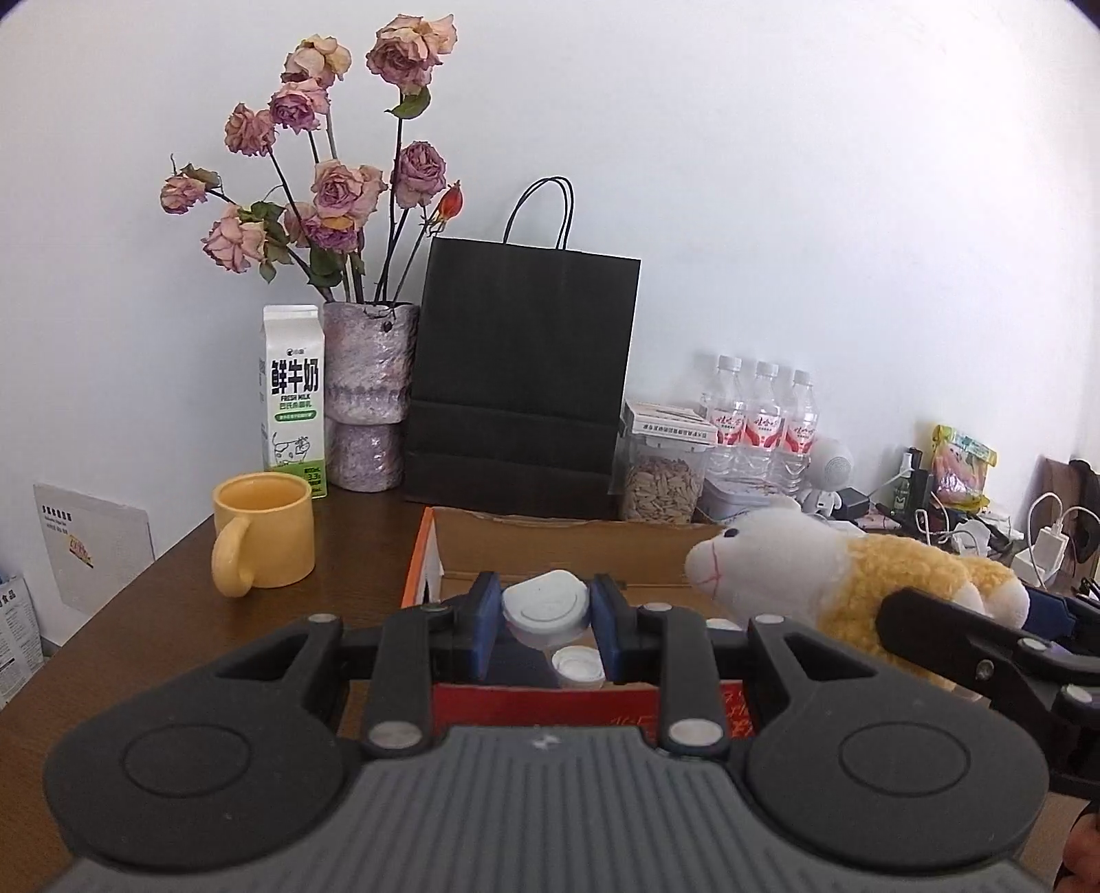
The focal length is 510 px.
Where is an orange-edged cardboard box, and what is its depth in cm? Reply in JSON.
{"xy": [460, 544], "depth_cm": 45.7}
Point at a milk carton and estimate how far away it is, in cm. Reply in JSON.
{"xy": [292, 364], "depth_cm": 52.9}
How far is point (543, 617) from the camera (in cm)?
13.5
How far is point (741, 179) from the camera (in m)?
0.634
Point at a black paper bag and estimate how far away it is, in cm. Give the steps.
Pixel: (524, 333)
Endpoints: (419, 332), (626, 356)
Size in pixels = √((626 − 419)² + (356 − 332)²) = 208 px
Physical size ≈ 24.7 cm
Distance = focal length × physical size ÷ size in pixels = 510 × 24.7 ÷ 208 = 60.6 cm
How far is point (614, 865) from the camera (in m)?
0.038
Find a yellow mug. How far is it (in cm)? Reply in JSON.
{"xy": [254, 522], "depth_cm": 37.1}
